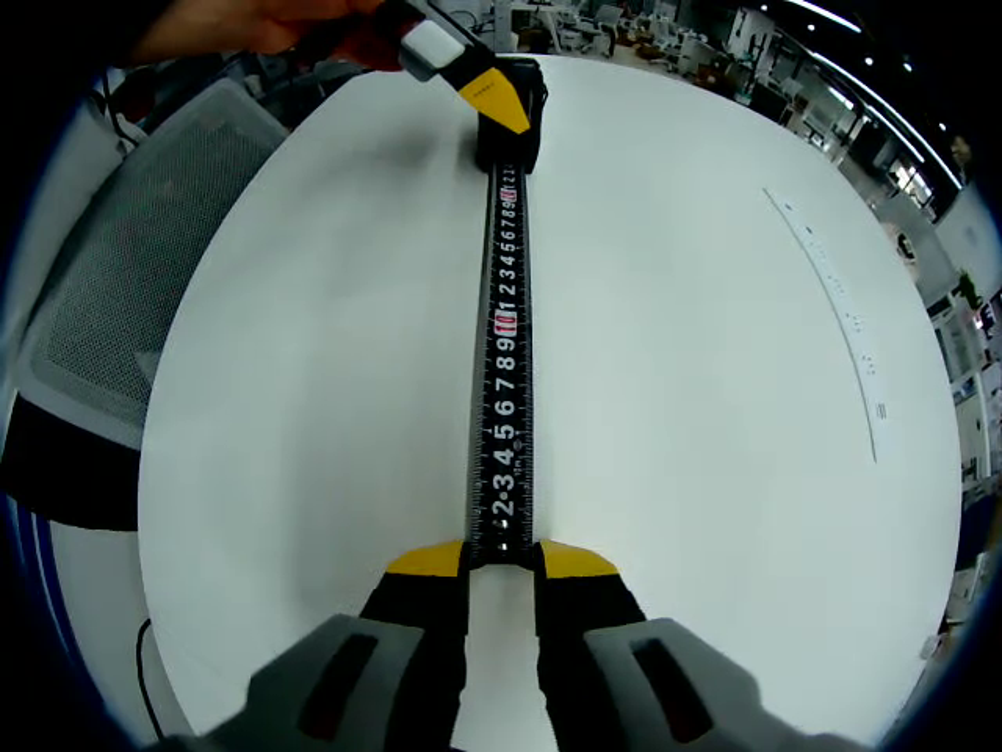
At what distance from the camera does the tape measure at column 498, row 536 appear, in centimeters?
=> 10.9 centimeters
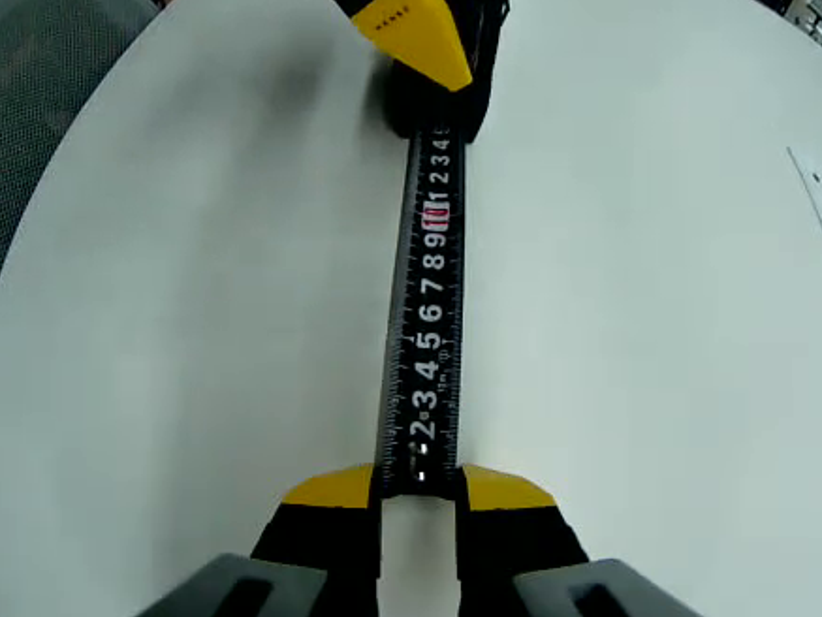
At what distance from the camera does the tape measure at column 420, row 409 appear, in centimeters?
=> 11.6 centimeters
